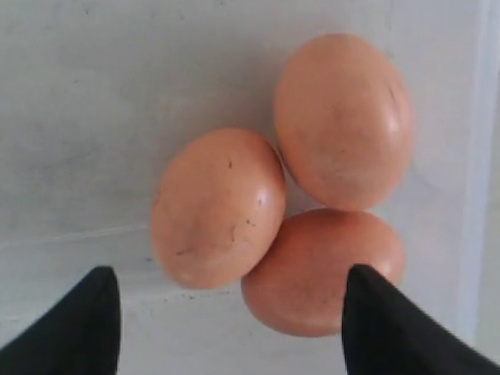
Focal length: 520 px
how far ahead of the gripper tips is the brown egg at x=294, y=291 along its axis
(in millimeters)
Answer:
Estimated 38 mm.
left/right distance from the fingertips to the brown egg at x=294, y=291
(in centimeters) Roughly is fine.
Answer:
Around 2 cm to the right.
